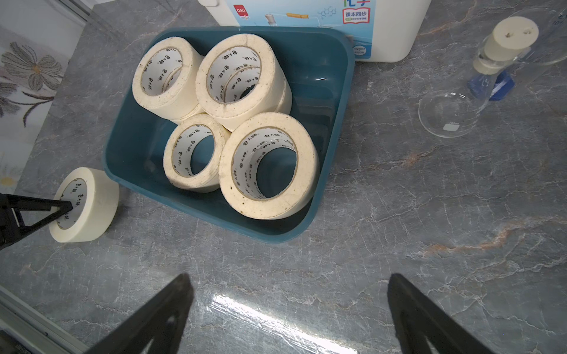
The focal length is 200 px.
The estimated depth of the spot at pixel (x=330, y=152) from the camera is 207 mm.
The distance of the spot at pixel (x=498, y=152) from the spot at pixel (x=428, y=318) is about 250 mm.
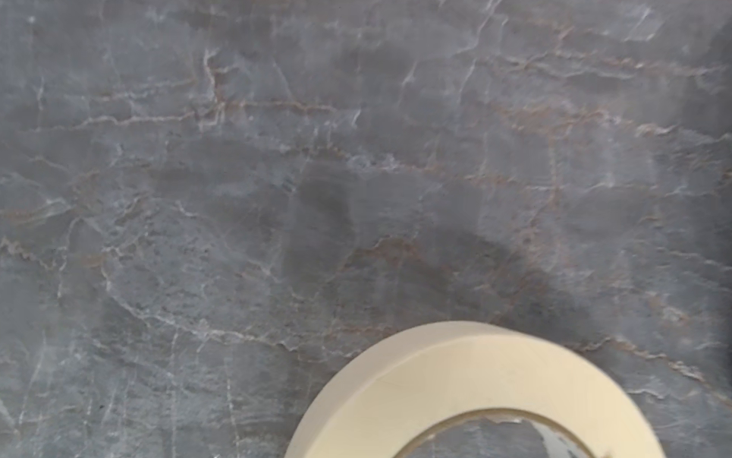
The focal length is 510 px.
The estimated depth of the spot at pixel (x=621, y=380) from the camera is 178 mm.
The distance of the spot at pixel (x=117, y=338) from the spot at pixel (x=569, y=428) is about 135 mm.
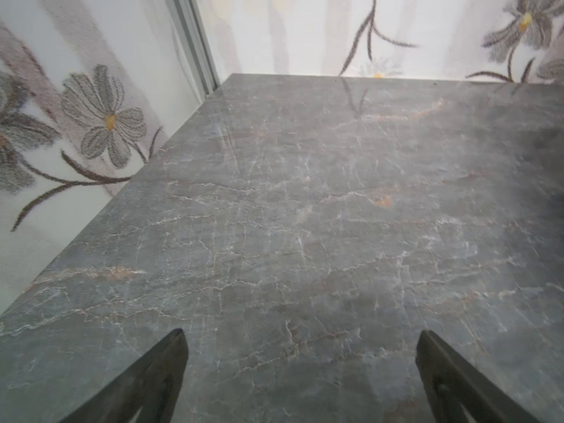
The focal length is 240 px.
The estimated depth of the spot at pixel (x=501, y=320) from the camera is 144 mm.
The distance of the spot at pixel (x=436, y=254) from the spot at pixel (x=113, y=324) is about 248 mm.
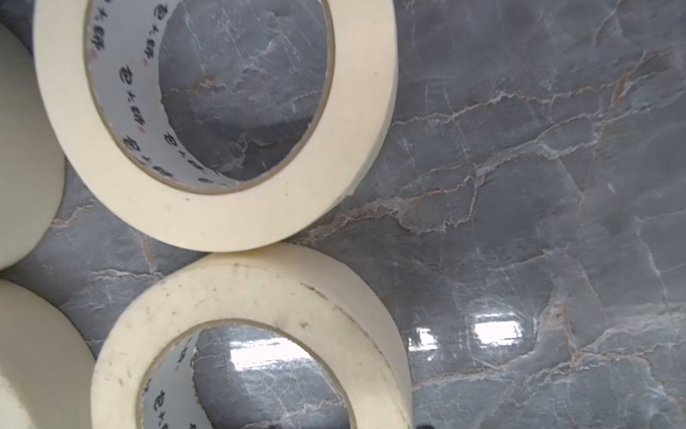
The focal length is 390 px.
The estimated depth of the spot at pixel (x=560, y=138) from the camera is 144 mm.
The distance of the spot at pixel (x=560, y=138) from the spot at pixel (x=487, y=206) is about 34 mm.
